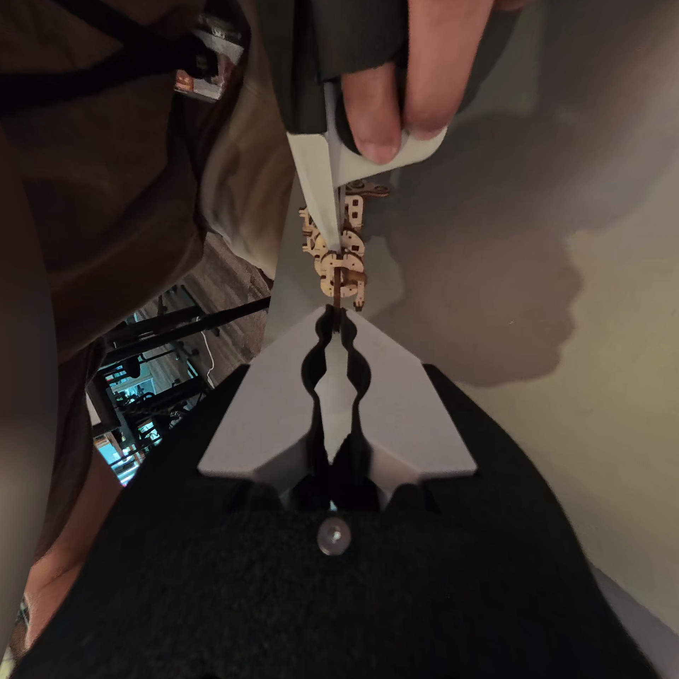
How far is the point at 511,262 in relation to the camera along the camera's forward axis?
16.0 cm

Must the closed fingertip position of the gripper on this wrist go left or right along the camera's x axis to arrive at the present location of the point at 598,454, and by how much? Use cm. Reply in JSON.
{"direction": "right", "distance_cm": 15.1}

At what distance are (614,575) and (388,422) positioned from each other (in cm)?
23.7

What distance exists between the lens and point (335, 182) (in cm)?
12.3

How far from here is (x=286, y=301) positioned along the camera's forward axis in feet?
1.063

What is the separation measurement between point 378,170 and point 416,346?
0.136 metres

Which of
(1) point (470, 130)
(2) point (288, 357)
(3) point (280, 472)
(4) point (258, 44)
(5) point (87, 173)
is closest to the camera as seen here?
(3) point (280, 472)

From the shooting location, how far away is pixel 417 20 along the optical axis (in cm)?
7.8

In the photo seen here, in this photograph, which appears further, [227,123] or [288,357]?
[227,123]

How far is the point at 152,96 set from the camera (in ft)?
0.815

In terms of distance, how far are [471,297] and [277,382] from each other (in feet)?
0.476

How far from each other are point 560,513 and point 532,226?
0.141m

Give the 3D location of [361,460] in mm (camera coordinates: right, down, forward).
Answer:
(6, 31, 72)

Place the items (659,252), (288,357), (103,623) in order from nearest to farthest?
(103,623) → (288,357) → (659,252)

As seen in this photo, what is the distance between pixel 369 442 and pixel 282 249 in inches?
10.25

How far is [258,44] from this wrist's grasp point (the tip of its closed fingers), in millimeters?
305

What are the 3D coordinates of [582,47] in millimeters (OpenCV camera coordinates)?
(98, -118, 115)

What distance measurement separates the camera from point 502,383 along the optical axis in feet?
0.618

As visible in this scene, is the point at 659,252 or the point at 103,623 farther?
the point at 659,252

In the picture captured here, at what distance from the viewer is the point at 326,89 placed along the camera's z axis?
0.099 metres

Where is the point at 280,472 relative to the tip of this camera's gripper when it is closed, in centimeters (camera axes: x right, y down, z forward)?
(-1.3, 4.6, -8.5)

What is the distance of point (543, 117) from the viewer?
130mm

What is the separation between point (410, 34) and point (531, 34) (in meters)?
0.083

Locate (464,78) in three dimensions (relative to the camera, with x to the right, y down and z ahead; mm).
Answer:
(40, -82, 90)

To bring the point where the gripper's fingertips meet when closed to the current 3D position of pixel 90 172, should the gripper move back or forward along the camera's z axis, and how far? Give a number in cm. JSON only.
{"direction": "forward", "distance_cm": 7.6}

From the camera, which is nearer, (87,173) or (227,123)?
(87,173)

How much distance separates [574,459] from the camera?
0.573ft
